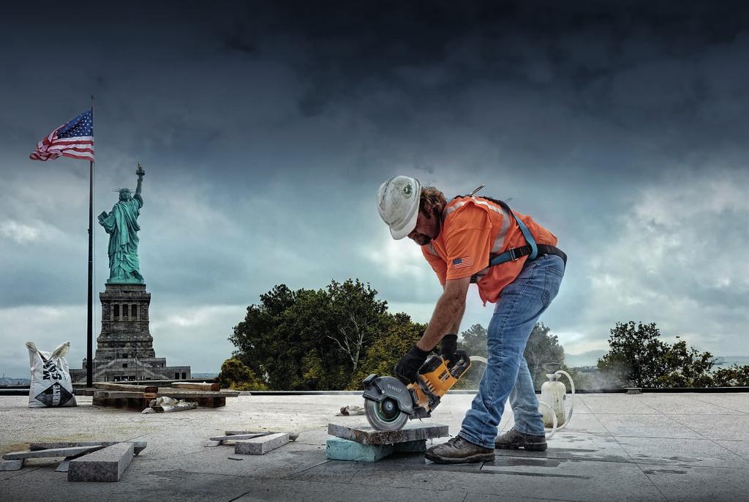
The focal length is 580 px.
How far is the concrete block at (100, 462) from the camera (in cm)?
300.2
